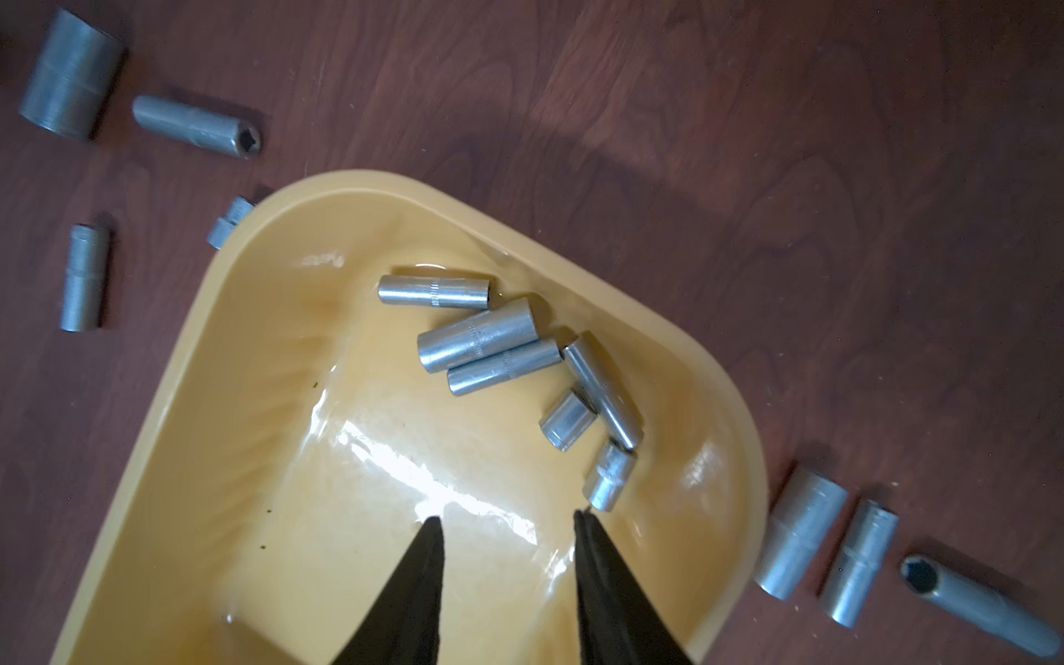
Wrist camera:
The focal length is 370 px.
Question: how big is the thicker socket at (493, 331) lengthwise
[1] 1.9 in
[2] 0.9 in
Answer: 1

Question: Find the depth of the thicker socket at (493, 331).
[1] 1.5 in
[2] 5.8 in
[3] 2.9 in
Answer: 2

